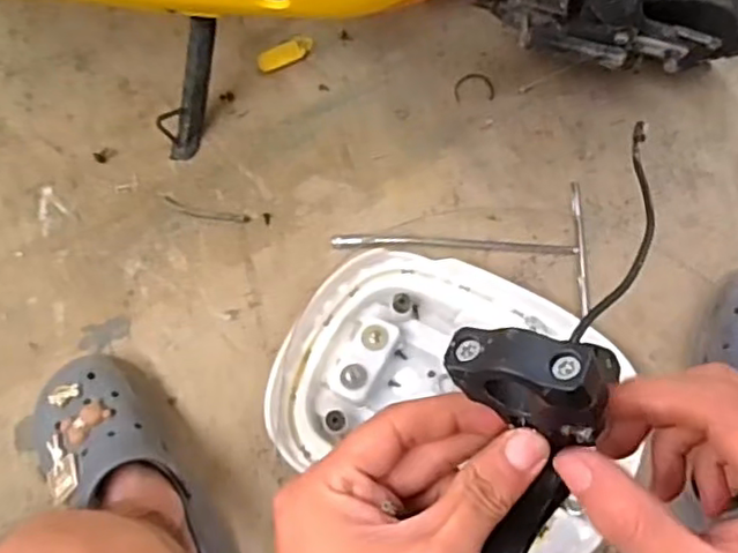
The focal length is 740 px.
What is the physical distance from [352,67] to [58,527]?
0.718 metres

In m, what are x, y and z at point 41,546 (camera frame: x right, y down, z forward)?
(-0.129, 0.108, 0.307)

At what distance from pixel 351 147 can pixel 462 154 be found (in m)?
0.132

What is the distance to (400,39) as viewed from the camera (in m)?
0.944

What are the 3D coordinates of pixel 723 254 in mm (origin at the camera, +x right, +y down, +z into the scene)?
(406, -25, 802)

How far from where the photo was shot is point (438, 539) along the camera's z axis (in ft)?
0.775

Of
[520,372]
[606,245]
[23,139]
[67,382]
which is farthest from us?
[23,139]

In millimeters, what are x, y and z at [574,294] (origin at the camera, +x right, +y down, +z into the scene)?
(226, 20, 783)

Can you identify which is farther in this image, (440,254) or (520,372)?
(440,254)

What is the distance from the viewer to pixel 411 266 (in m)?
0.790

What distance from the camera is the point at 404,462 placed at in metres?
0.271

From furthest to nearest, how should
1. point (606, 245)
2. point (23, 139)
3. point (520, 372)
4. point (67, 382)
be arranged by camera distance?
point (23, 139) > point (606, 245) > point (67, 382) > point (520, 372)

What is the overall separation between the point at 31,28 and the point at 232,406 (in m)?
0.555

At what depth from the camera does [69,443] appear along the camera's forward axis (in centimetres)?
69.2

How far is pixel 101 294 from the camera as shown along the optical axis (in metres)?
0.823

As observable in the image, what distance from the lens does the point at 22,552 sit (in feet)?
1.001

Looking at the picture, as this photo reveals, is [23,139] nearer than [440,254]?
No

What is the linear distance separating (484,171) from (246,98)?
303 mm

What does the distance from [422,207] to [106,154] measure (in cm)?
37.0

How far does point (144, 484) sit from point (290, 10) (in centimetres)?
45.5

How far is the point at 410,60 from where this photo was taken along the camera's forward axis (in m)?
0.933

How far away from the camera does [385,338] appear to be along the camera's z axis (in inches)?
29.84
